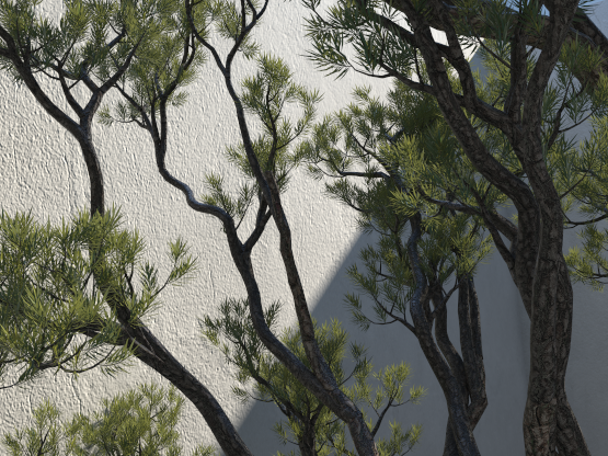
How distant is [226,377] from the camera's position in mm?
2766

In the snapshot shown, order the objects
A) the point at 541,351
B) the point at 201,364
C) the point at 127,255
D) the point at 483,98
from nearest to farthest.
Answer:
the point at 541,351 → the point at 127,255 → the point at 483,98 → the point at 201,364

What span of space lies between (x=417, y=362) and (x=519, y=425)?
0.98m

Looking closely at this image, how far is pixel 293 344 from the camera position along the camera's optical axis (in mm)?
2242

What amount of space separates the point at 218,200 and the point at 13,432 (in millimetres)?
690

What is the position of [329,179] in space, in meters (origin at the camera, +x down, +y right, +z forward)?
(-0.17, 0.09, 3.40)

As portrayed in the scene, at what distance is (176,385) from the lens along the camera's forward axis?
4.59ft

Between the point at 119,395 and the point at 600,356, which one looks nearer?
the point at 119,395

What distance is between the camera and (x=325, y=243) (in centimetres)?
331

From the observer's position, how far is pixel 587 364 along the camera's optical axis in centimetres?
440

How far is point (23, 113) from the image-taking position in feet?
7.61

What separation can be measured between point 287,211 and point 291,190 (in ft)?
0.27

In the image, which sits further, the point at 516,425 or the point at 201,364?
the point at 516,425

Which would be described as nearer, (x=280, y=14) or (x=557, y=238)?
(x=557, y=238)

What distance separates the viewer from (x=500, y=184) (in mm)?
1132

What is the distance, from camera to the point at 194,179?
2.80 m

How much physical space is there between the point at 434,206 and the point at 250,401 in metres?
1.63

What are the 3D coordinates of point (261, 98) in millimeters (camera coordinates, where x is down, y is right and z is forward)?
(-255, -83, 1911)

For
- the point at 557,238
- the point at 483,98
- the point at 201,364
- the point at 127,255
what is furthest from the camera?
the point at 201,364

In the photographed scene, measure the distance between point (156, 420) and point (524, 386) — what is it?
102 inches

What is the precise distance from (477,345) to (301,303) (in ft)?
1.47

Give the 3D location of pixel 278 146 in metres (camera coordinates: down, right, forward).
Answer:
(-0.16, -0.05, 1.93)

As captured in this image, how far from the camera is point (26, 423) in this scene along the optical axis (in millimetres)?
2180
